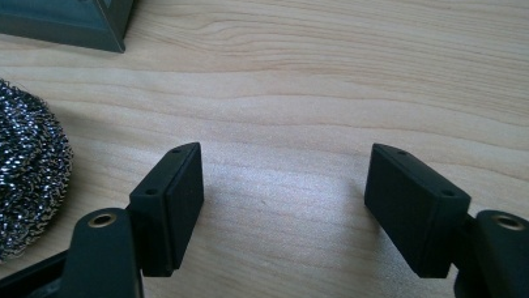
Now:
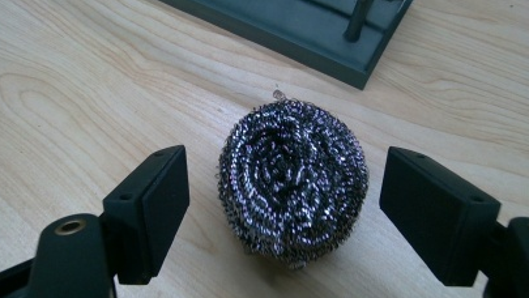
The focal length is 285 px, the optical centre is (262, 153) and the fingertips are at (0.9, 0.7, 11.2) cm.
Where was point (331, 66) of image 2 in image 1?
[79, 35]
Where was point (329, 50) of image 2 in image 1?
[66, 16]
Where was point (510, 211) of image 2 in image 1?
[289, 135]
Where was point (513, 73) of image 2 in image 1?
[290, 0]
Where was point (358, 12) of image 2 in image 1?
out of view
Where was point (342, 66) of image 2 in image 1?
[88, 30]
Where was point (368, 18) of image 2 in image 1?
out of view
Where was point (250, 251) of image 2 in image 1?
out of view
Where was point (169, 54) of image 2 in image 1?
out of view
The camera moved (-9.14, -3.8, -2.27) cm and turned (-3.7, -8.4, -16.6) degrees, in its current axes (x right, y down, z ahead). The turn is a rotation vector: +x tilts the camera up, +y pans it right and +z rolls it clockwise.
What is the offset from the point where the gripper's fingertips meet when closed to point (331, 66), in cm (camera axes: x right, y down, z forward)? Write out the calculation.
Match in image 1: (79, 35)
Lens distortion: small
Without the rotation = (79, 35) rotated by (3.7, 8.4, 16.6) degrees = (169, -18)
Disparity in x = 169 − 331 = -162 px
Pixels from centre = 169 − 262 = -93 px
Depth = (focal length × move right − pixels from centre × move ahead) ÷ disparity = (285 × (-9.14) − (-93) × (-2.27)) ÷ (-162) = (-2604.9 − 211.11) ÷ (-162) = -2816.01 ÷ (-162) = 17.4 cm
Right of the camera = (x − centre x) × depth ÷ focal length = (331 − 262) × 17.4 ÷ 285 = 4.2 cm
Down from the camera = (y − centre y) × depth ÷ focal length = (66 − 153) × 17.4 ÷ 285 = -5.3 cm
From the fingertips = (right, down, depth) − fingertips = (4.2, -5.3, 17.4) − (0.9, 0.7, 11.2) = (3.3, -6.0, 6.2) cm
If I closed now, would that point be between the fingertips? no
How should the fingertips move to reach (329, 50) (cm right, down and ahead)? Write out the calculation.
Match in image 1: (66, 16)
Lens distortion: small
Without the rotation = (66, 16) rotated by (3.7, 8.4, 16.6) degrees = (162, -39)
Disparity in x = 162 − 329 = -167 px
Pixels from centre = 162 − 262 = -100 px
Depth = (focal length × move right − pixels from centre × move ahead) ÷ disparity = (285 × (-9.14) − (-100) × (-2.27)) ÷ (-167) = (-2604.9 − 227) ÷ (-167) = -2831.9 ÷ (-167) = 17.0 cm
Right of the camera = (x − centre x) × depth ÷ focal length = (329 − 262) × 17.0 ÷ 285 = 4.0 cm
Down from the camera = (y − centre y) × depth ÷ focal length = (50 − 153) × 17.0 ÷ 285 = -6.1 cm
From the fingertips = (right, down, depth) − fingertips = (4.0, -6.1, 17.0) − (0.9, 0.7, 11.2) = (3.1, -6.8, 5.8) cm
If I closed now, would that point be between the fingertips? no
